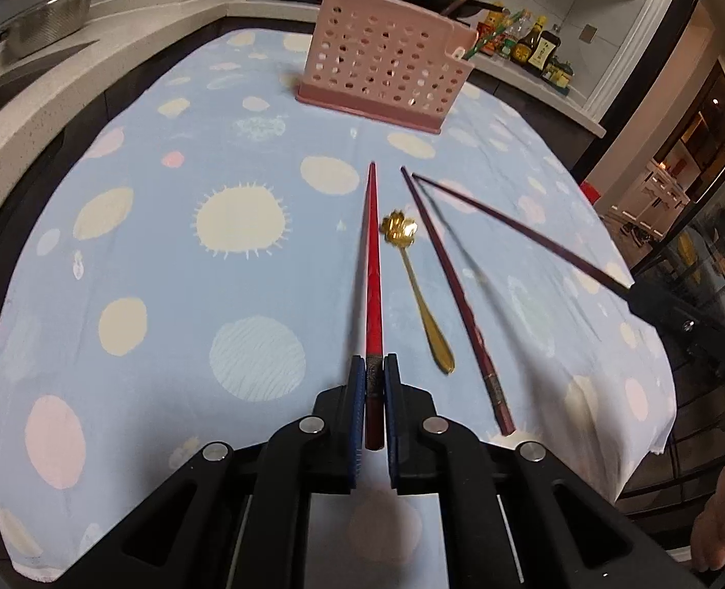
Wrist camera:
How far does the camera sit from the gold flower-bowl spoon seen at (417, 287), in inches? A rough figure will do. 8in.
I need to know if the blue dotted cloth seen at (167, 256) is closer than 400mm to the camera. Yes.
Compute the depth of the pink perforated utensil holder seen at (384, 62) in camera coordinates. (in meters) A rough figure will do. 0.26m.
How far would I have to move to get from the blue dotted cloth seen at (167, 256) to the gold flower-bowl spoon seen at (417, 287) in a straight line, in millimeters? 159mm.
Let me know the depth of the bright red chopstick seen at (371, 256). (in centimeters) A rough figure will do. 19cm.
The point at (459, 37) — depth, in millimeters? 275mm.
